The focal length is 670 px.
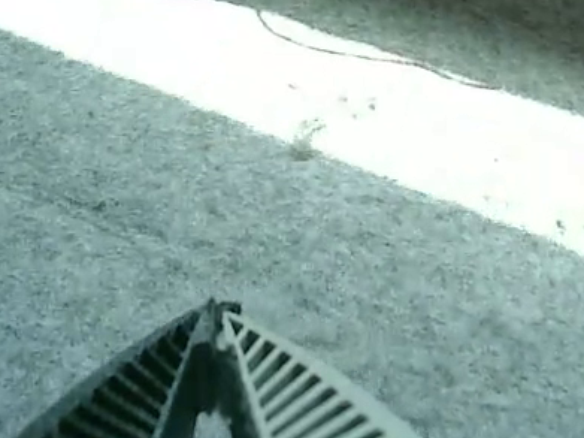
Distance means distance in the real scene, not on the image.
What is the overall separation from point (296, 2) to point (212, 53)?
0.07 meters

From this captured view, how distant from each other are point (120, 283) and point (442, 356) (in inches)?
4.93

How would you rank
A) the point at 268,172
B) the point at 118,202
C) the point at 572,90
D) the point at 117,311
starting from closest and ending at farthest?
the point at 117,311
the point at 118,202
the point at 268,172
the point at 572,90

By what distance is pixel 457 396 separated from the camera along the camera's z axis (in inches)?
9.78

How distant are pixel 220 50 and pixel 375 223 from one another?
0.415 feet

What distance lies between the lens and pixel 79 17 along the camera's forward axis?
34.4 centimetres

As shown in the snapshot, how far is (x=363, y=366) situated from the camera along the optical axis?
0.25 metres

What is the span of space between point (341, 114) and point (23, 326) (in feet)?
0.58

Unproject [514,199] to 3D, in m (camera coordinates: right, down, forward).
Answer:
(0.101, -0.009, 0.312)

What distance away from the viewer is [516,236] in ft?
0.98

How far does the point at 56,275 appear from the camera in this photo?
253 millimetres

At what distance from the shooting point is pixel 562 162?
332 mm

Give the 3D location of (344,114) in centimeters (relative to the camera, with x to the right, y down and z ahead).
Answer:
(2.5, -5.1, 33.0)

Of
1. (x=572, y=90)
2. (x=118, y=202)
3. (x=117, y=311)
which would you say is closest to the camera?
(x=117, y=311)

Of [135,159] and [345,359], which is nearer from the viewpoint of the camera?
[345,359]

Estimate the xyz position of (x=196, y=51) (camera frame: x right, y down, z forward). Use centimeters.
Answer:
(-4.9, -8.5, 34.1)

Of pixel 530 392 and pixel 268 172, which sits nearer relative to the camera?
pixel 530 392

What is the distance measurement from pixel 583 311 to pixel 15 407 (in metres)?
0.22

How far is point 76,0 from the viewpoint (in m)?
0.35

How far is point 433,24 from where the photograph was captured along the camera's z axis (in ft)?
1.26

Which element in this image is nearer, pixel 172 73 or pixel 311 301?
pixel 311 301

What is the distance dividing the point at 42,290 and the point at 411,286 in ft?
0.47

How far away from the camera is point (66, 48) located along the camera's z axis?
1.079 feet
